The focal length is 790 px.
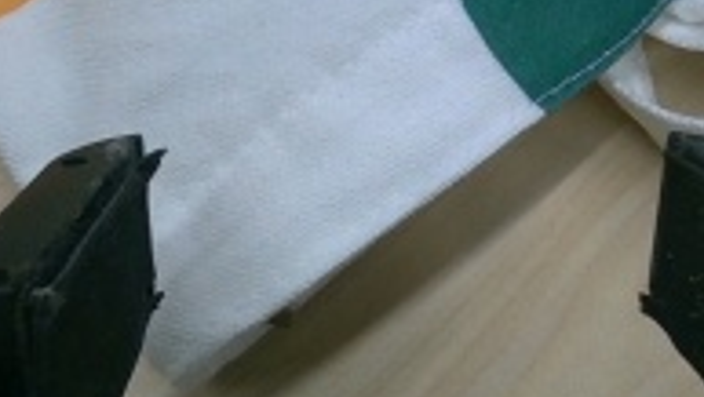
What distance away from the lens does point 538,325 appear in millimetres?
142

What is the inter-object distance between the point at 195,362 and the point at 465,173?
0.057 metres

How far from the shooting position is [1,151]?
0.139m

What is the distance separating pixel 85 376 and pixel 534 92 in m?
0.101

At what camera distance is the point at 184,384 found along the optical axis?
0.434ft

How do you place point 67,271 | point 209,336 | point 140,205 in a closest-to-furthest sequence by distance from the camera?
point 67,271
point 140,205
point 209,336

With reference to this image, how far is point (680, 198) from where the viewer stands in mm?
90

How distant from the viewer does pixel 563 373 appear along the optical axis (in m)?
0.139

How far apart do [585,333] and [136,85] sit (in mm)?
92

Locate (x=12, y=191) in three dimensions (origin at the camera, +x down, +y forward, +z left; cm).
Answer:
(-0.1, 13.9, 6.0)

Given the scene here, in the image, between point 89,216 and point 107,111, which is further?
point 107,111

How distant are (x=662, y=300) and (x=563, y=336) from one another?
0.047m

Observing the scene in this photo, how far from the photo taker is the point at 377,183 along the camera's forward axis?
0.141 metres

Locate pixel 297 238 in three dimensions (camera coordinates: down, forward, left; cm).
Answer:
(0.7, 13.7, 0.9)

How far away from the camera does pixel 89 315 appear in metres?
0.078

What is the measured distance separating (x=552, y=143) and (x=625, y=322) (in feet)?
0.115

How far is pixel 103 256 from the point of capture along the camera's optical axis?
8.1 centimetres

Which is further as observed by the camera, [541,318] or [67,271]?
[541,318]

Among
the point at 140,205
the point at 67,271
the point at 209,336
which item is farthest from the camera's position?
the point at 209,336

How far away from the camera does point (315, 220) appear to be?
0.138 m

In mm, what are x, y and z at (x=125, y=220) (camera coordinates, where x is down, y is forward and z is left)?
(2, 88, 25)

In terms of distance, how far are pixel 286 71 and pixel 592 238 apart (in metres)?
0.064
